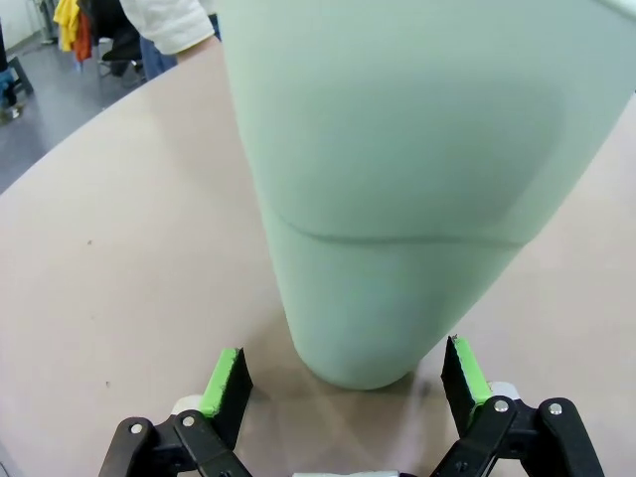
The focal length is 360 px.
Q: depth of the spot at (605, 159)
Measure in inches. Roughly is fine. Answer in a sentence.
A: Along the camera's viewing axis, the spot at (605, 159) is 11in out.
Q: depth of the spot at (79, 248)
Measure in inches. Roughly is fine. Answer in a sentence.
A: Along the camera's viewing axis, the spot at (79, 248) is 8in out.
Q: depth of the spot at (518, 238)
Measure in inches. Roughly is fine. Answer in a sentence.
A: Along the camera's viewing axis, the spot at (518, 238) is 3in out.
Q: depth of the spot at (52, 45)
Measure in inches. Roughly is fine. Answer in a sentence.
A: Along the camera's viewing axis, the spot at (52, 45) is 117in out.
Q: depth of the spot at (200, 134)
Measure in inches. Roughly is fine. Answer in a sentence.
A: Along the camera's viewing axis, the spot at (200, 134) is 10in out.
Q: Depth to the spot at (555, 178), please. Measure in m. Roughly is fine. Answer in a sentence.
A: The range from the camera to the spot at (555, 178) is 0.06m.
